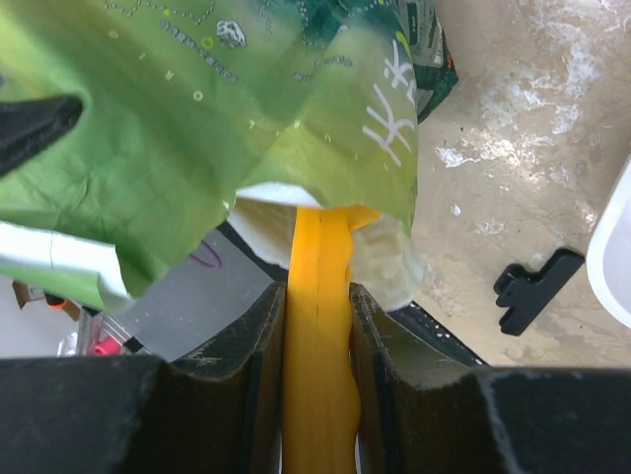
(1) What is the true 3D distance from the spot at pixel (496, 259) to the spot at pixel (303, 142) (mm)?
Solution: 257 millimeters.
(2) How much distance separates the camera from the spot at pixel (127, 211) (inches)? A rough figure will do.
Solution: 5 inches.
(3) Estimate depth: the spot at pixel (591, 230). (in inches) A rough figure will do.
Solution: 12 inches.
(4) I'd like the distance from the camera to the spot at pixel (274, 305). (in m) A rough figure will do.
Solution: 0.11 meters.
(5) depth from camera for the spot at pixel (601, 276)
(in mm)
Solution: 231 millimeters.
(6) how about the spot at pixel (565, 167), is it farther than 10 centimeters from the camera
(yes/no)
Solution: Yes.
